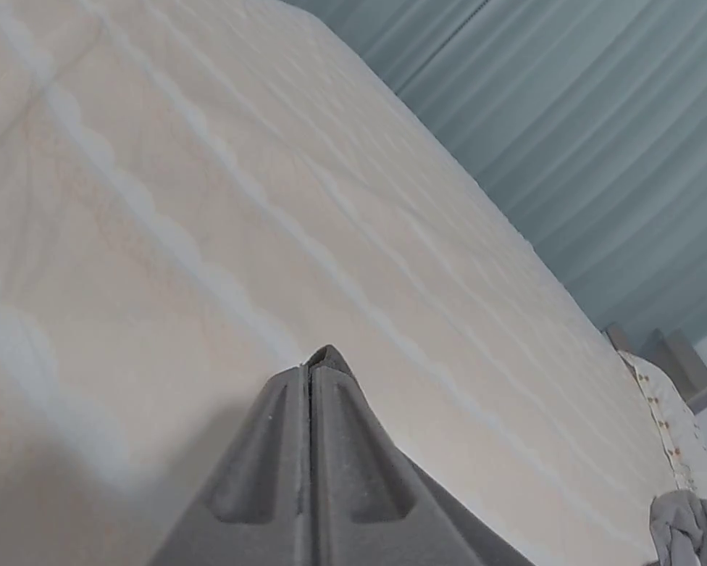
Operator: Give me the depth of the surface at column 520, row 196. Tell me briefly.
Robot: The depth of the surface at column 520, row 196 is 1303 mm.
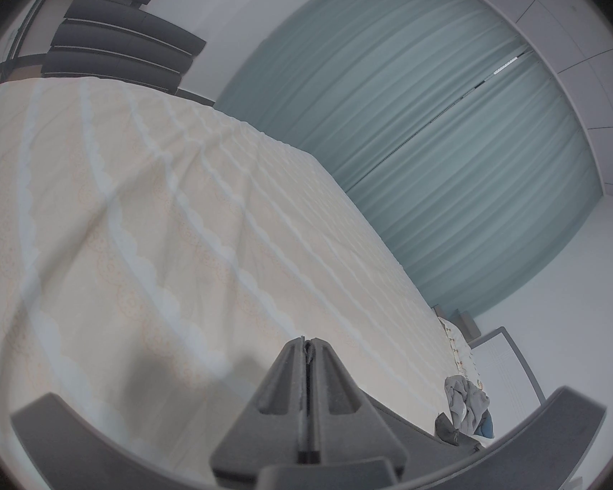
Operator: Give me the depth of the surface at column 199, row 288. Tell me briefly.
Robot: The depth of the surface at column 199, row 288 is 134 mm.
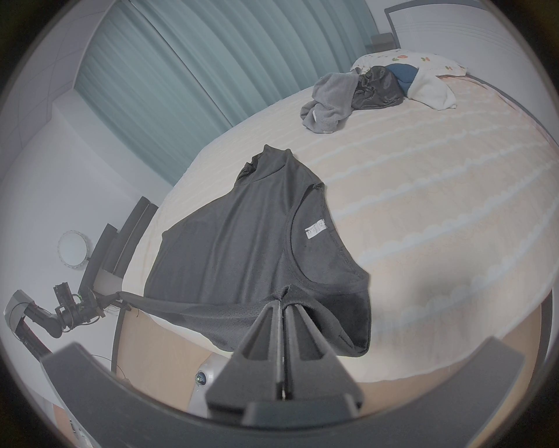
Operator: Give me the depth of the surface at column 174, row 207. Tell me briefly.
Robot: The depth of the surface at column 174, row 207 is 666 mm.
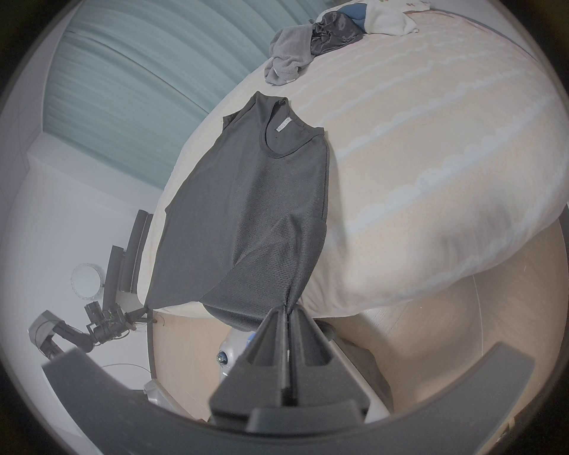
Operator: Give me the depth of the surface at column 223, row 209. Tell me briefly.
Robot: The depth of the surface at column 223, row 209 is 245 mm.
